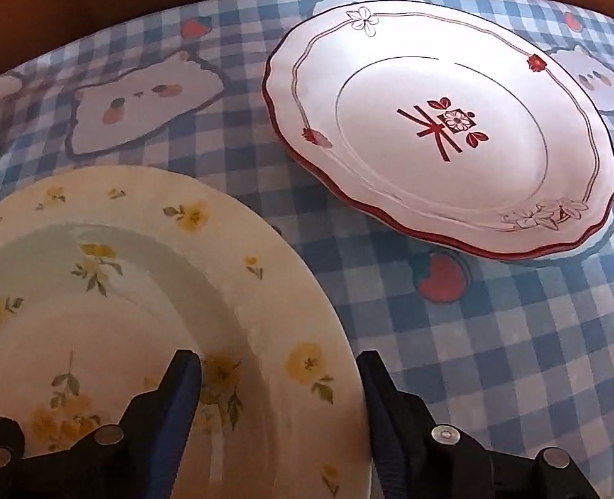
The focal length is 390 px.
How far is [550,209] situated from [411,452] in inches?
4.74

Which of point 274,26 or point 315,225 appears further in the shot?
point 274,26

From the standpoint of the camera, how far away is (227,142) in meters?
0.189

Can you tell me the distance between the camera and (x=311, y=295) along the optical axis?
4.41 inches

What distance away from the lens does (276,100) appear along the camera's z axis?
0.508 ft

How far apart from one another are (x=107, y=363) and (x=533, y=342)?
0.170 metres

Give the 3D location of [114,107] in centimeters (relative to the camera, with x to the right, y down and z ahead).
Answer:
(-11.8, -9.0, 20.8)

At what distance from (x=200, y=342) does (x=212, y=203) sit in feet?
0.155

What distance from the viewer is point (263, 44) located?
0.232 metres

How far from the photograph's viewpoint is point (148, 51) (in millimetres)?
237

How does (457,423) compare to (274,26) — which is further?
(274,26)

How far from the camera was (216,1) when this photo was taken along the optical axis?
250mm

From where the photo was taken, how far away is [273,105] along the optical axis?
15.3cm

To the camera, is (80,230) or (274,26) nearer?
(80,230)

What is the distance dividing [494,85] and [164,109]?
7.66 inches

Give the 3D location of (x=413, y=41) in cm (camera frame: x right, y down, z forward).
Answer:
(6.7, -12.5, 20.4)

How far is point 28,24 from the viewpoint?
0.222 metres
